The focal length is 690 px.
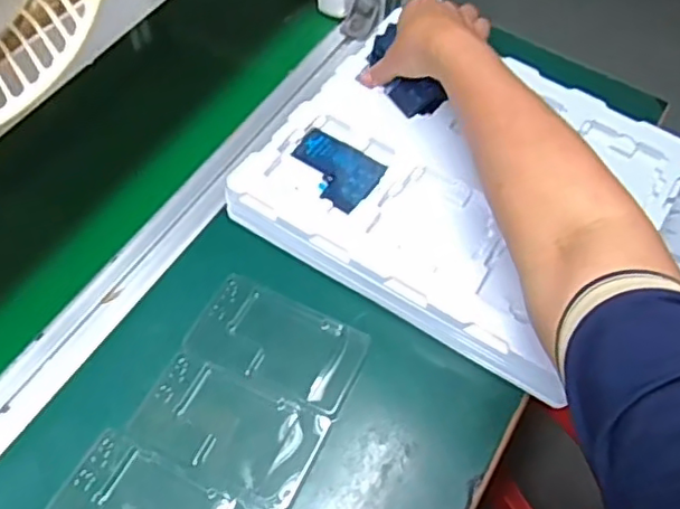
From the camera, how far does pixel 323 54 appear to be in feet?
2.377

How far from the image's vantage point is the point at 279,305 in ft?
1.824

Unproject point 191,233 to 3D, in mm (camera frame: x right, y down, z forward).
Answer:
(-124, -18, 594)

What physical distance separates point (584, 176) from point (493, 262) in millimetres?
130

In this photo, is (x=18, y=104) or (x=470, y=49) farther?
(x=470, y=49)

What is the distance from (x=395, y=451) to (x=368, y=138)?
27.0cm

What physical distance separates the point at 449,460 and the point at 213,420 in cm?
17.4

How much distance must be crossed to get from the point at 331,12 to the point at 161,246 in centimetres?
32.3

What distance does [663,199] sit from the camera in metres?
0.590

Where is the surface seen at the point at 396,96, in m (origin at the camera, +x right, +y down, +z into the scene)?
(0.051, -0.142, 0.629)

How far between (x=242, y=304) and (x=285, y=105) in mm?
200

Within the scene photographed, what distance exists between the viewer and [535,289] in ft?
1.390

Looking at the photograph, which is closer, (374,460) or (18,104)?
(18,104)

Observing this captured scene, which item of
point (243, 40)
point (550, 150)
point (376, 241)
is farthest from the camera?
point (243, 40)

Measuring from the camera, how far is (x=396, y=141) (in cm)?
61.0

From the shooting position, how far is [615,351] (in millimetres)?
331

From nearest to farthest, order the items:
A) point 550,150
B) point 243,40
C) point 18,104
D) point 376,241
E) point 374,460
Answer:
point 18,104 < point 550,150 < point 374,460 < point 376,241 < point 243,40

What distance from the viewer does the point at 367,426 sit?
506mm

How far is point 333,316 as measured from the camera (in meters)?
0.553

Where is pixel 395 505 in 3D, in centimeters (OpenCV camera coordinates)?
(3.9, 17.5, 47.7)

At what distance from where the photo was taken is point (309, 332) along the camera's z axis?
1.782ft

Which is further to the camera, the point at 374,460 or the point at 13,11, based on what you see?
the point at 374,460

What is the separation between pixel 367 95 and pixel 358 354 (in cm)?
24.5
